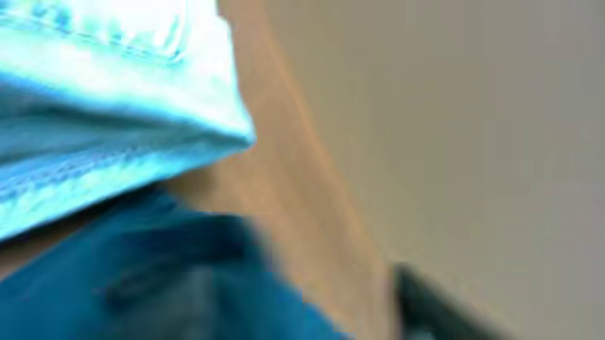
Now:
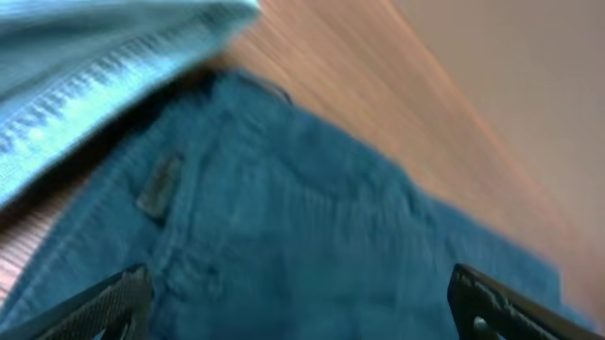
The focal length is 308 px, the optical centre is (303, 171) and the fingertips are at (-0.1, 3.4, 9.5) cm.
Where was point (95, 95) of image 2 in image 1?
[106, 175]
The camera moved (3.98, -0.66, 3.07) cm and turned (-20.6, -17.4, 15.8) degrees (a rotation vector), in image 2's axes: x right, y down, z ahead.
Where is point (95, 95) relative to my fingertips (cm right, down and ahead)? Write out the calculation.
In image 1: (106, 175)
Lens distortion: small
Without the rotation = (106, 175) rotated by (20.6, 17.4, -15.8) degrees = (208, 105)
Shift in x = 208 - 95 = 113 px
Pixels from centre = 208 - 303 = -95 px
Depth = (focal length * move right - pixels from centre * move ahead) / shift = (308 * 3.98 - (-95) * 3.07) / 113 = (1225.84 - (-291.65)) / 113 = 1517.49 / 113 = 13.4 cm
Right of the camera: about -9.2 cm
Down from the camera: about -3.3 cm
From the fingertips = (right, down, depth) - fingertips = (-9.2, -3.3, 13.4) - (-0.1, 3.4, 9.5) = (-9.1, -6.7, 3.9) cm
Between the fingers? no
